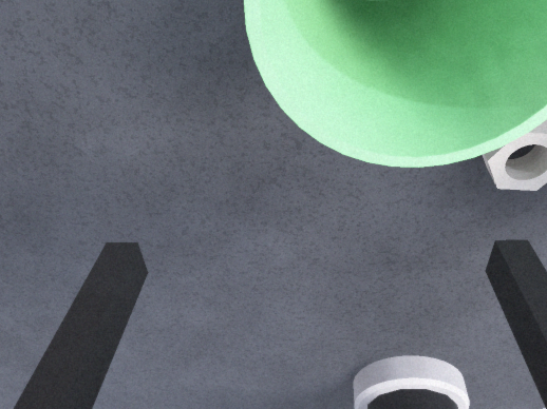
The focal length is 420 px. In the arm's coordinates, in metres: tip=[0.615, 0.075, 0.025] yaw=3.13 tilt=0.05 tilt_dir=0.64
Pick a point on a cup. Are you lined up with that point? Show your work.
Cup: pixel (435, 18)
Where the gripper would land: (320, 103)
Offset right in the picture ~ 0.038 m
Offset up in the picture ~ 0.050 m
Picture right, in the arm's axes = (cos(yaw), sin(yaw)) = (cos(3.13), sin(3.13)) = (-1.000, 0.012)
Picture up, in the arm's axes = (-sin(yaw), cos(yaw)) = (-0.012, -1.000)
Move = offset right * picture right + offset up * picture up = 0.038 * (-1.000, 0.012) + 0.050 * (-0.012, -1.000) = (-0.039, -0.050) m
Goal = tip + move = (0.615, 0.075) + (-0.039, -0.050) = (0.576, 0.025) m
Length of the move = sqrt((-0.039)**2 + (-0.050)**2) = 0.063 m
Lined up (within 0.02 m)? 0.063 >= 0.02, so no
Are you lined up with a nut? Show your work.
Nut: pixel (531, 162)
Where the gripper would land: (320, 103)
Offset right in the picture ~ 0.102 m
Offset up in the picture ~ -0.028 m
Picture right, in the arm's axes = (cos(yaw), sin(yaw)) = (cos(3.13), sin(3.13)) = (-1.000, 0.012)
Picture up, in the arm's axes = (-sin(yaw), cos(yaw)) = (-0.012, -1.000)
Move = offset right * picture right + offset up * picture up = 0.102 * (-1.000, 0.012) + (-0.028) * (-0.012, -1.000) = (-0.102, 0.029) m
Goal = tip + move = (0.615, 0.075) + (-0.102, 0.029) = (0.513, 0.104) m
Length of the move = sqrt((-0.102)**2 + 0.029**2) = 0.106 m
Lined up (within 0.02 m)? 0.106 >= 0.02, so no
